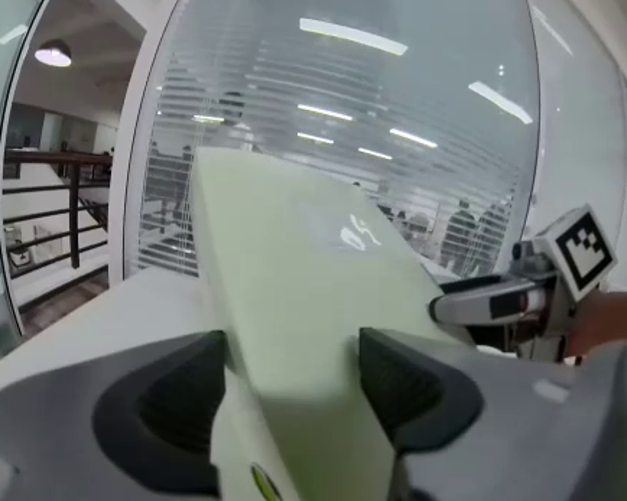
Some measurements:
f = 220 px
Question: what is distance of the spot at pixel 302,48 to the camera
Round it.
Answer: Roughly 35 centimeters.

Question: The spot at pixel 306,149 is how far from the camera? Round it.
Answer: Roughly 43 centimeters.

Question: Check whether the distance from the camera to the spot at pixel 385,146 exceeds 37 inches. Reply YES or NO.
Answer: NO.

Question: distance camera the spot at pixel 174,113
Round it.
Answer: Roughly 37 centimeters.

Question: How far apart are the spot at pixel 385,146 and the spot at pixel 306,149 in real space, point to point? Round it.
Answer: Roughly 17 centimeters.

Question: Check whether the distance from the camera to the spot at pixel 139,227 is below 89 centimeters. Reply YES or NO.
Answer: YES.

